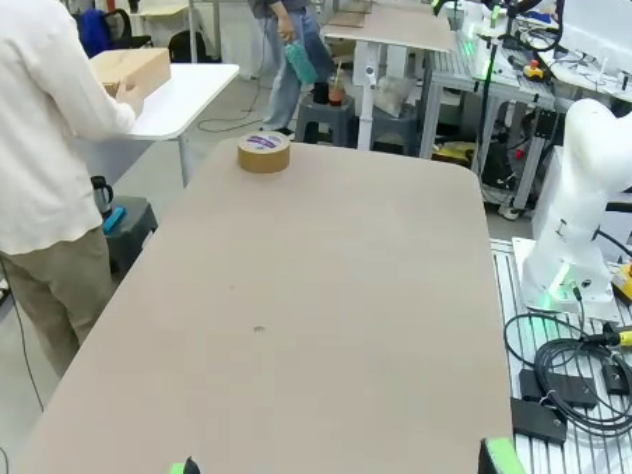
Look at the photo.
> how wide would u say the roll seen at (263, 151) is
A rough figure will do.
11 centimetres
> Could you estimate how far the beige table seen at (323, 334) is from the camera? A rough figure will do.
71 centimetres
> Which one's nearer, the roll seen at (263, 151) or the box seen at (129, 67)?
the roll
